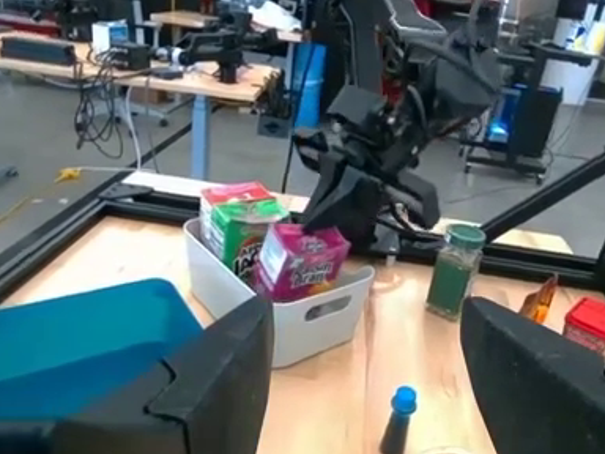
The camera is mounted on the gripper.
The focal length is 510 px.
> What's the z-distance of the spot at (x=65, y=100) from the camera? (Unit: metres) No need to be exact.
It's 4.48 metres away.
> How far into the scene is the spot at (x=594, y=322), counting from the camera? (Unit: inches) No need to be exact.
Somewhere near 19 inches.
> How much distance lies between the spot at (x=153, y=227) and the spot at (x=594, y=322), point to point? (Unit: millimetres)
It's about 566 millimetres.
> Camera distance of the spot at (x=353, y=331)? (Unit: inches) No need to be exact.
It's about 21 inches away.
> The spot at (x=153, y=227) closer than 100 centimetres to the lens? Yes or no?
Yes.
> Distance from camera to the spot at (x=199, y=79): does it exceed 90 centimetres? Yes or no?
Yes.
